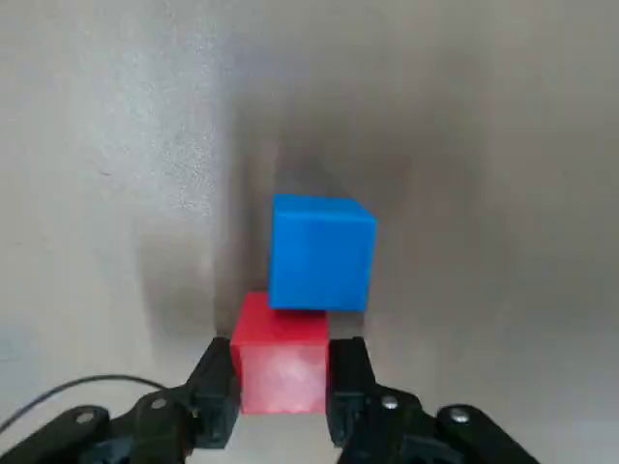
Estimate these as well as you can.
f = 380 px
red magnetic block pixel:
(x=281, y=364)
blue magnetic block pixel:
(x=319, y=253)
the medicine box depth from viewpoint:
Not in this picture.
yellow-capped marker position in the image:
Yellow-capped marker not found.
